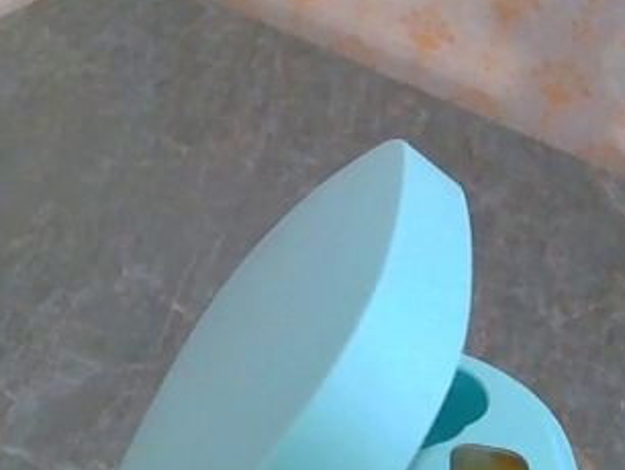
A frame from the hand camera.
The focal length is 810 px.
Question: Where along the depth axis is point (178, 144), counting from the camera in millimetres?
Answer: 662 mm

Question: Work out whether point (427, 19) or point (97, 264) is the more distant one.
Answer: point (427, 19)

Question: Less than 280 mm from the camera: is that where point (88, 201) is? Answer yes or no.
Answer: no

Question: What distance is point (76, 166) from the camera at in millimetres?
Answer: 626 mm

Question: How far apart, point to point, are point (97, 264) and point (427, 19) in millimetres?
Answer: 423 mm

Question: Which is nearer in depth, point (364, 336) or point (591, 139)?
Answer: point (364, 336)

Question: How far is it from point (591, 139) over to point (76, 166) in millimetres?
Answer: 479 mm

